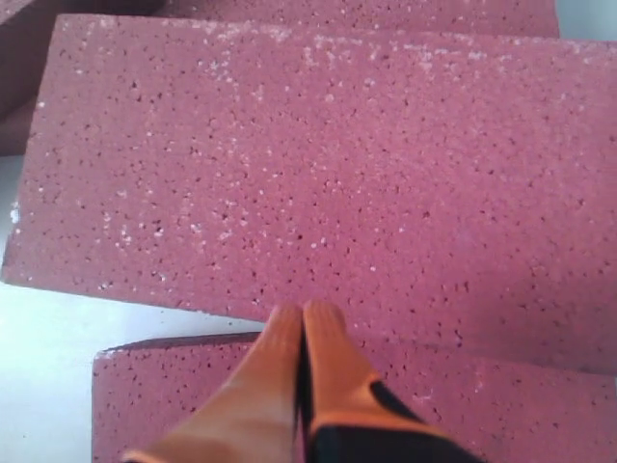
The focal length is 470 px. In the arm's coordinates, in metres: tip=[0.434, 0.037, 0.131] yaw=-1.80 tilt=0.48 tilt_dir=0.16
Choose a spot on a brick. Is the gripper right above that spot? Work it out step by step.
Brick: pixel (416, 180)
Going straight down, the gripper lands at: (331, 311)
Gap right in the image ≈ 0.031 m
Gap up in the image ≈ 0.049 m
Image right, in the arm's axes = (cos(yaw), sin(yaw)) = (cos(-1.80), sin(-1.80)) = (-0.227, -0.974)
Image up, in the arm's axes = (-sin(yaw), cos(yaw)) = (0.974, -0.227)
Move = gap right × image right + gap up × image up = 0.031 × (-0.227, -0.974) + 0.049 × (0.974, -0.227) = (0.041, -0.041) m
Target = tip + move = (0.434, 0.037) + (0.041, -0.041) = (0.475, -0.004) m
Distance to move = √(0.041² + (-0.041)²) = 0.058 m
Lined up (within 0.02 m)? 0.058 ≥ 0.02, so no
